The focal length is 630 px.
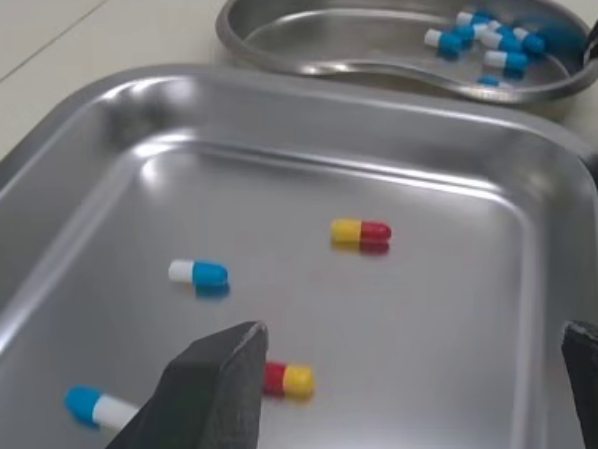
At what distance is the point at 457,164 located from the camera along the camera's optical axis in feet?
0.810

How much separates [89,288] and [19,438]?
5.7cm

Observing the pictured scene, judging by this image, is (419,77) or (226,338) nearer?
(226,338)

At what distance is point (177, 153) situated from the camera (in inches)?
10.74

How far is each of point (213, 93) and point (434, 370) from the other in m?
0.150

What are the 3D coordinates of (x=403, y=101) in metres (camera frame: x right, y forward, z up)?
(0.042, 0.252, 0.049)

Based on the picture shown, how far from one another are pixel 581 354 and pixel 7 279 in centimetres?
19.1

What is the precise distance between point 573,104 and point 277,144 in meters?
0.140

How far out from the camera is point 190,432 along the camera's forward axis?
6.7 cm

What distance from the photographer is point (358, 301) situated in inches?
8.25

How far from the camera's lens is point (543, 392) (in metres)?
0.170

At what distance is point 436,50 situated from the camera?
32.5cm

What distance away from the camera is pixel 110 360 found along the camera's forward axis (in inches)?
7.76

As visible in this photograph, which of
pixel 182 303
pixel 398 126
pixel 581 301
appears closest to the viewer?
pixel 581 301

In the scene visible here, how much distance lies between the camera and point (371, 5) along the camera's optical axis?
35.2cm

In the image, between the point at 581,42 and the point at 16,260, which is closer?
the point at 16,260

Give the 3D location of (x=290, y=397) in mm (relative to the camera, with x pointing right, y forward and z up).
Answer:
(-2, 184, -51)

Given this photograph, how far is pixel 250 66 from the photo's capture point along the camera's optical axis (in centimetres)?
29.4

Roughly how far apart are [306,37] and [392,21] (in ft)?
0.164

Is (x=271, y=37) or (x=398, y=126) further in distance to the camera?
(x=271, y=37)

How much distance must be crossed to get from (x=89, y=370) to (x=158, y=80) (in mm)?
130

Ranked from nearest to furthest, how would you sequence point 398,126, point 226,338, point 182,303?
point 226,338, point 182,303, point 398,126

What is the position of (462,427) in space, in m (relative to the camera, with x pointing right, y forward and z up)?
(0.047, 0.173, -0.058)
